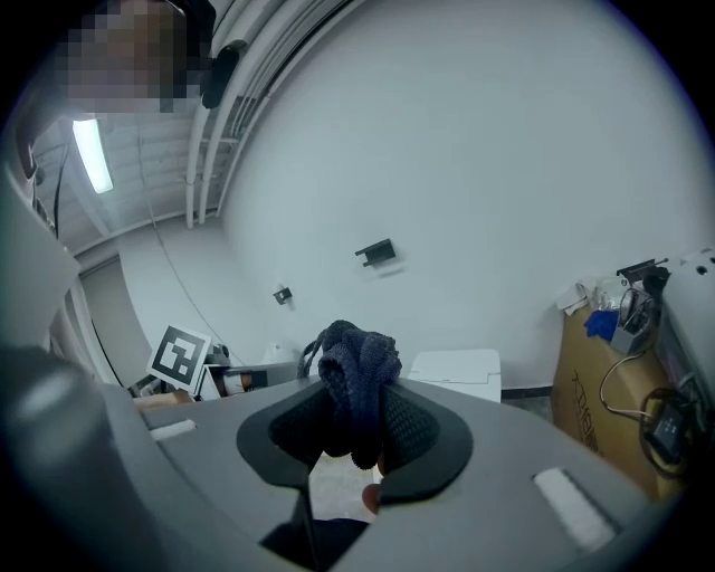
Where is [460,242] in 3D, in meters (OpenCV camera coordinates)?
(0.449, -0.205, 0.652)

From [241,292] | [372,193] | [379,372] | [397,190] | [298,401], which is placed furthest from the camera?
[241,292]

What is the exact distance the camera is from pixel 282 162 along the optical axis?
1026 millimetres

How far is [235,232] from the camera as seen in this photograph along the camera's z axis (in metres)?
1.899

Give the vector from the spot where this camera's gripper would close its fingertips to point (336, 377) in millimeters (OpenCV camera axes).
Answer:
(-5, -4, -18)

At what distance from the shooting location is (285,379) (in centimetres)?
19.7

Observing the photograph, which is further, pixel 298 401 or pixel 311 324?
pixel 311 324

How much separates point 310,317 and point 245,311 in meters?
1.360

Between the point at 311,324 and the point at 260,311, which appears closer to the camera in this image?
the point at 311,324

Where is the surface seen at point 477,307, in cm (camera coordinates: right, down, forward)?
(57.7, 8.5, 70.8)

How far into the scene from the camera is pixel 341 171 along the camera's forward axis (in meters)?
0.824

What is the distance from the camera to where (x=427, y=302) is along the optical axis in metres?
0.856

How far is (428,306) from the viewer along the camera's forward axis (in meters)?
0.862

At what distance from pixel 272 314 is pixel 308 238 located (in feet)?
4.452

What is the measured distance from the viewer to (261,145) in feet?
3.510

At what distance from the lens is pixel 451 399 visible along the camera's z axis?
64mm

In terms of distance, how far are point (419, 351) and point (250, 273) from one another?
7.055 ft

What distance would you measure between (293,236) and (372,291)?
77.5 cm

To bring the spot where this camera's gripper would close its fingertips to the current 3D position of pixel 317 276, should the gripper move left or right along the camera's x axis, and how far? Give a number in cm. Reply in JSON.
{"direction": "left", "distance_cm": 29.8}

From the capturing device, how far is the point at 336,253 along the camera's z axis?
1.076 m

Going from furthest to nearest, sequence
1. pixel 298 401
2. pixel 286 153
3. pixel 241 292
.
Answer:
pixel 241 292
pixel 286 153
pixel 298 401

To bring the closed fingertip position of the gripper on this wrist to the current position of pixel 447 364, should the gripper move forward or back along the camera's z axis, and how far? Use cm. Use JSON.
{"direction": "forward", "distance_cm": 59.0}

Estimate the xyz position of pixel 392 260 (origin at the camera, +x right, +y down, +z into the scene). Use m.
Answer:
(0.188, -0.156, 0.879)

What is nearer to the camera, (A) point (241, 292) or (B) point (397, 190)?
(B) point (397, 190)

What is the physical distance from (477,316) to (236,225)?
8.454 feet

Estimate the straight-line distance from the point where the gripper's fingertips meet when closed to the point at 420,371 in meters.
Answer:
0.785

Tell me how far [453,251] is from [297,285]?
4.115 feet
